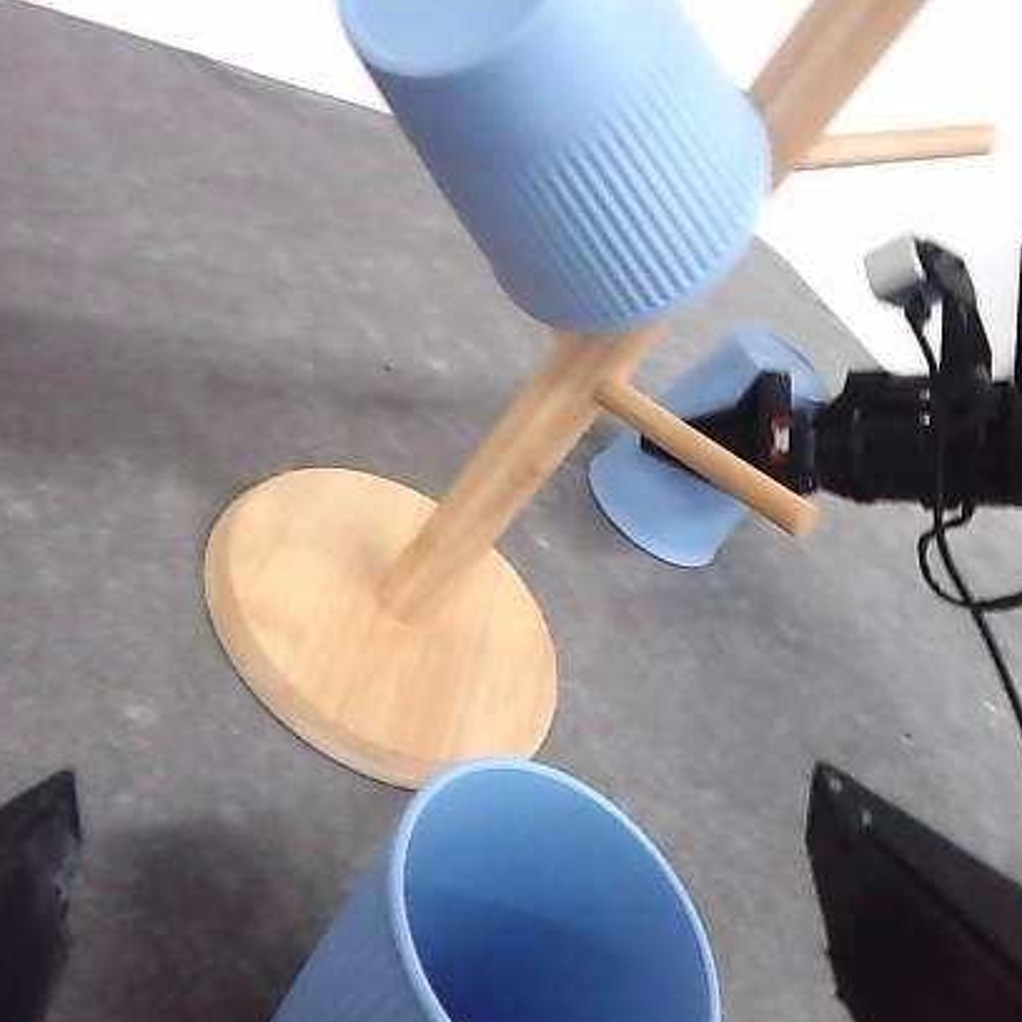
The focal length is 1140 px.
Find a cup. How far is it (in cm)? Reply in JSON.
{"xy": [509, 978], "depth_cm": 30.7}
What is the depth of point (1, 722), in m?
0.338
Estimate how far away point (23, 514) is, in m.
0.397
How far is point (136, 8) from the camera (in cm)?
69.5
